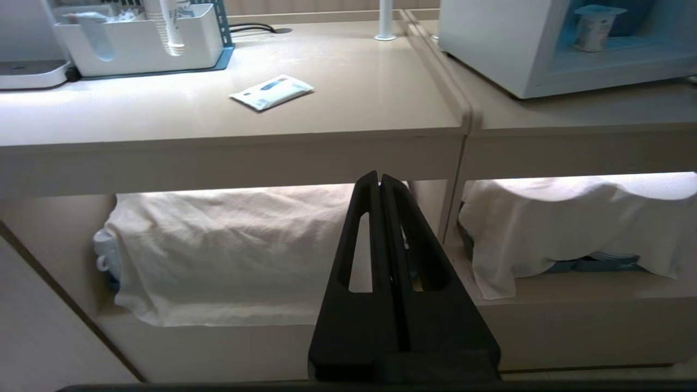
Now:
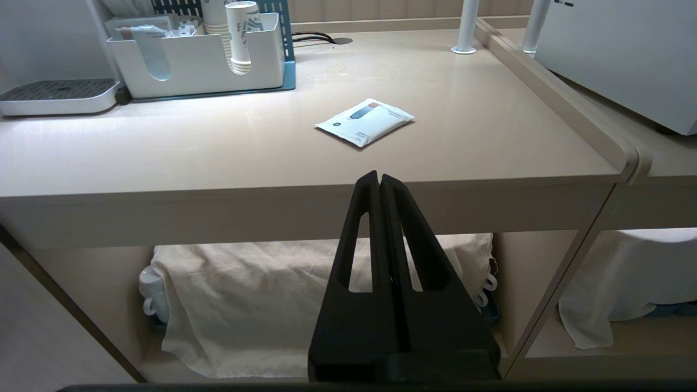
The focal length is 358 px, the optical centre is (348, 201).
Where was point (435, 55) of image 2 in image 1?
[358, 41]
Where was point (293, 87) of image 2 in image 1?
[224, 67]
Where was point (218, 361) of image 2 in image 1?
[165, 313]
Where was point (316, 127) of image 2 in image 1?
[230, 97]
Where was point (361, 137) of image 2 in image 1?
[262, 102]
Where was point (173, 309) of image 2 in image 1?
[125, 267]
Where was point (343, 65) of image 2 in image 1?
[275, 50]
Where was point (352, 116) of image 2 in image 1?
[262, 88]
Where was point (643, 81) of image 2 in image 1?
[498, 56]
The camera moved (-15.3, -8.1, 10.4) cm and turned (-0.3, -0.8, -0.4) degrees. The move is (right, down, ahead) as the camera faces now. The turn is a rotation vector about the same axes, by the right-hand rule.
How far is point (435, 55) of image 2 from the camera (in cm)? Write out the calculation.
In image 1: (358, 41)
Lens distortion: small
Corrected for the turn = (358, 41) rotated by (0.3, 0.8, 0.4) degrees = (364, 39)
Disparity in x = 364 - 435 = -71 px
Pixels from centre = 364 - 348 = 16 px
Depth = (focal length * move right - pixels from centre * move ahead) / disparity = (358 * (-15.3) - 16 * 10.4) / (-71) = (-5477.4 - 166.4) / (-71) = -5643.8 / (-71) = 79.5 cm
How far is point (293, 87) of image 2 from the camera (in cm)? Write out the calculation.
In image 1: (224, 67)
Lens distortion: small
Corrected for the turn = (224, 67) rotated by (0.3, 0.8, 0.4) degrees = (230, 65)
Disparity in x = 230 - 293 = -63 px
Pixels from centre = 230 - 348 = -118 px
Depth = (focal length * move right - pixels from centre * move ahead) / disparity = (358 * (-15.3) - (-118) * 10.4) / (-63) = (-5477.4 - (-1227.2)) / (-63) = -4250.2 / (-63) = 67.5 cm
